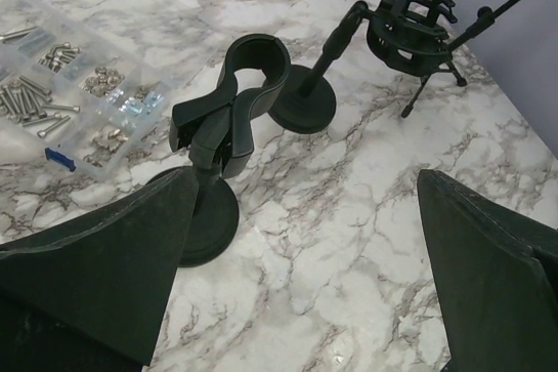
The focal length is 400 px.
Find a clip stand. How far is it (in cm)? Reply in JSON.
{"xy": [211, 125], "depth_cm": 23.9}
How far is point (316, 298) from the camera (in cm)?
45.0
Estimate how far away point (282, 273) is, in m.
0.447
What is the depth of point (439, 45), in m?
0.398
